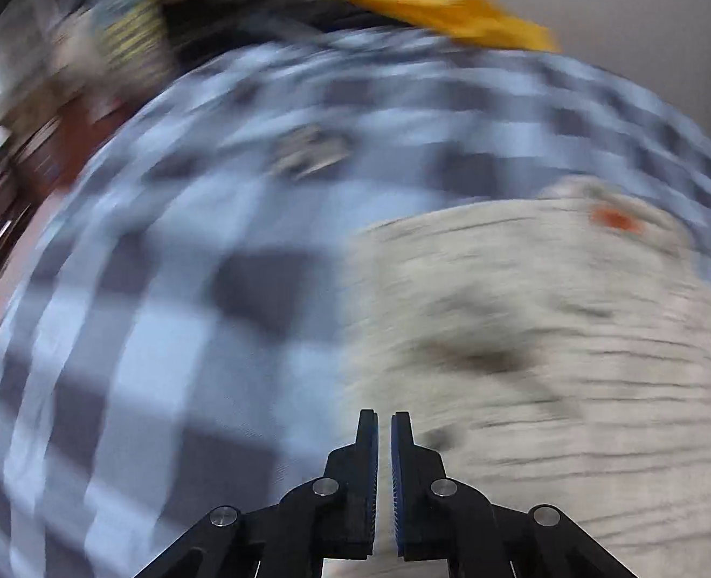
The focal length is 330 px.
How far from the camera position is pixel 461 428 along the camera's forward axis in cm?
18.3

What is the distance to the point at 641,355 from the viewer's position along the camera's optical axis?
7.89 inches

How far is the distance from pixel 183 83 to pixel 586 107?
0.692 meters

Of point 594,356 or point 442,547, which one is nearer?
point 442,547

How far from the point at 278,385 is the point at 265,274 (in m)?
0.086

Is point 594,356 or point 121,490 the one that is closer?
point 121,490

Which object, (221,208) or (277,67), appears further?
(277,67)

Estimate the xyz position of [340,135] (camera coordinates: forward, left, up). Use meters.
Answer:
(0.336, 0.019, 0.168)

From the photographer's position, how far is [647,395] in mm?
183

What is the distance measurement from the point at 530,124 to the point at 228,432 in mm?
463

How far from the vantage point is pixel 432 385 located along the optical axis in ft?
0.649

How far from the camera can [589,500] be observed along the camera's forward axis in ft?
0.488

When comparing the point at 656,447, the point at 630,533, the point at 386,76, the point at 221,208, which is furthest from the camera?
the point at 386,76

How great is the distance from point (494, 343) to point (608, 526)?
0.545 ft

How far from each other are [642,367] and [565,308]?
0.092 metres

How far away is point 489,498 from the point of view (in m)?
0.158

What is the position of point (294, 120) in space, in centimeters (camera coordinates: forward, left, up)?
(35.2, 7.4, 19.9)

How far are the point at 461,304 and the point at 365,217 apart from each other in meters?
0.108

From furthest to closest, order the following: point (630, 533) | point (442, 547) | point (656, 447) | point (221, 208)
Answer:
point (221, 208) > point (656, 447) > point (630, 533) > point (442, 547)

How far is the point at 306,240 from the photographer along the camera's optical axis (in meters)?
0.263

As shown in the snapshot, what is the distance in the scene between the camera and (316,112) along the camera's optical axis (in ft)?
1.184

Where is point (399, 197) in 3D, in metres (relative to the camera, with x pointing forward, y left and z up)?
(0.285, -0.037, 0.082)

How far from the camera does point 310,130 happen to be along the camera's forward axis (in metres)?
0.340
